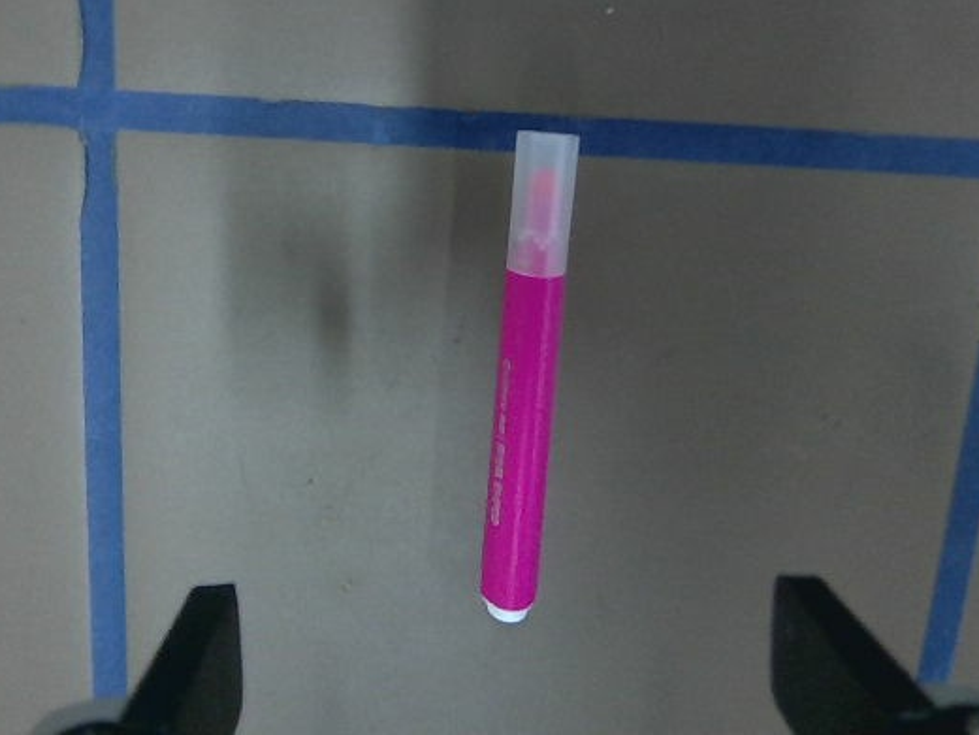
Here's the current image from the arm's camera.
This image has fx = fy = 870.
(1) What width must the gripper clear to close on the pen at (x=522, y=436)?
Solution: Around 1.4 cm.
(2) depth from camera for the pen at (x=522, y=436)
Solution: Around 21.8 cm.
